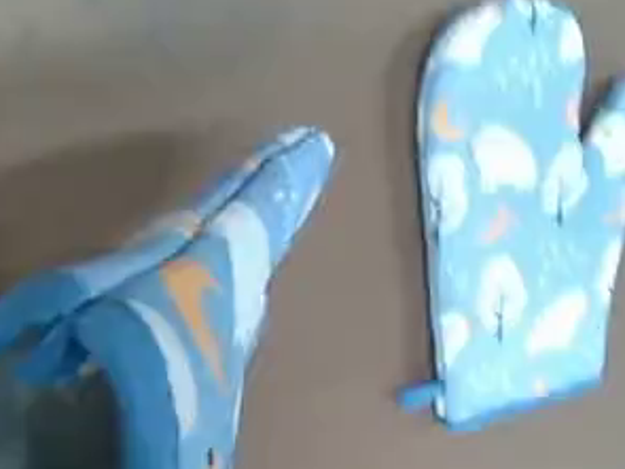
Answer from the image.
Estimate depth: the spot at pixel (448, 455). 55.6 centimeters
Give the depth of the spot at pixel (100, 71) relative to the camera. 39.2 centimeters
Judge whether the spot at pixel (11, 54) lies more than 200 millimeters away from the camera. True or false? True
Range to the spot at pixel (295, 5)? 42.5 centimeters
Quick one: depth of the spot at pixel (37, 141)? 38.7 centimeters
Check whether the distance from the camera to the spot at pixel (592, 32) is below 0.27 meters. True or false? False
